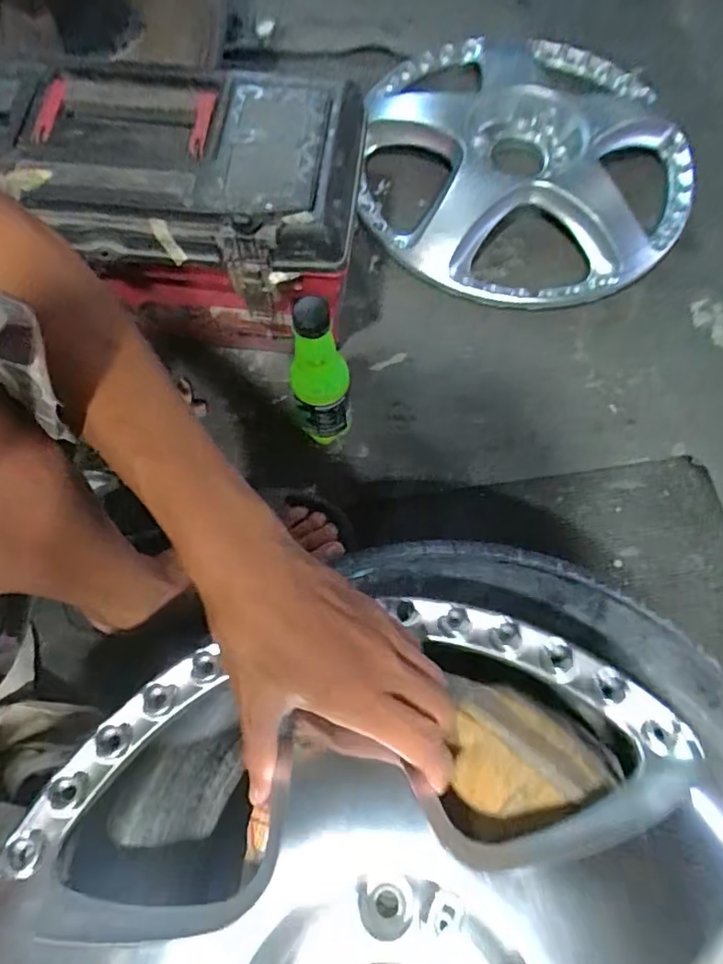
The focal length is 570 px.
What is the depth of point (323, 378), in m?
0.52
